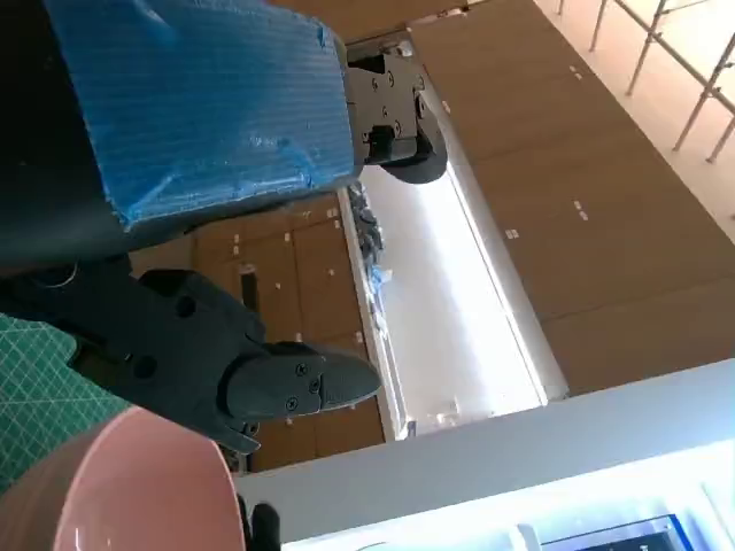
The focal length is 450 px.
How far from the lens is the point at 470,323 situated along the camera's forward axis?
199.3 cm

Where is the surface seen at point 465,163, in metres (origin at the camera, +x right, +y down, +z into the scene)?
(0.488, -0.563, 2.205)

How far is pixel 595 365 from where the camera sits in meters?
1.60

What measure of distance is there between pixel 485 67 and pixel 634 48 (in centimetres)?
96.4

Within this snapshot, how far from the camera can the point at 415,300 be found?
2103 mm

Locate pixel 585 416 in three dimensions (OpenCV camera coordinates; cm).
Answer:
(47.1, 29.6, 96.1)

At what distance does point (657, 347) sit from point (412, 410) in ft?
3.07

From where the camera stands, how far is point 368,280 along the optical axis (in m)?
2.06

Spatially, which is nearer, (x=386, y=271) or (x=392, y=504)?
(x=392, y=504)

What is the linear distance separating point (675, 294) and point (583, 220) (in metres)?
0.45

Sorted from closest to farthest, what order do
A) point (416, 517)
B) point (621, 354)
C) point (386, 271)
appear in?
point (416, 517)
point (621, 354)
point (386, 271)

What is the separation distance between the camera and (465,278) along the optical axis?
2.10 metres

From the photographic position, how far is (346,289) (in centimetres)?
191.6

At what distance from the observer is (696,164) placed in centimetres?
222.6

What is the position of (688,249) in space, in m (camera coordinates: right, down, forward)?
(1.256, -0.112, 1.737)

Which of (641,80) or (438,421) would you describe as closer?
(438,421)

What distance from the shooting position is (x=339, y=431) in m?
1.60

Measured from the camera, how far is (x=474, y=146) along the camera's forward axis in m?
2.23

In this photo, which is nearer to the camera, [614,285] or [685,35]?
[614,285]

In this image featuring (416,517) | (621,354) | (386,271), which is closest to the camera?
(416,517)

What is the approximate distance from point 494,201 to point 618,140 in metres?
0.65

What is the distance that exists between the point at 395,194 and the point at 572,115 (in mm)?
951

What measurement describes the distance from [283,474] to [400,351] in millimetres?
1001
